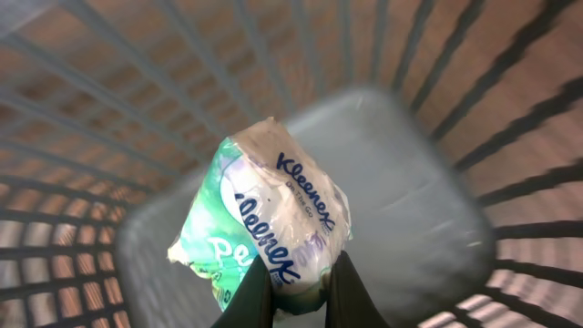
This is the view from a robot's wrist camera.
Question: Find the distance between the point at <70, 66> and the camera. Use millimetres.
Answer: 193 mm.

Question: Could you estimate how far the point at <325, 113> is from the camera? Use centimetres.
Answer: 34.9 cm.

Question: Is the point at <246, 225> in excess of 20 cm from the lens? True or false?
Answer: False.

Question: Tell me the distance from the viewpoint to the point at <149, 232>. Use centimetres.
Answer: 34.3 cm.

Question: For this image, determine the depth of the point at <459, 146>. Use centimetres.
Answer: 27.3 cm.

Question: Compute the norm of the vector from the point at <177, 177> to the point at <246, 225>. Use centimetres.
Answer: 29.5 cm.

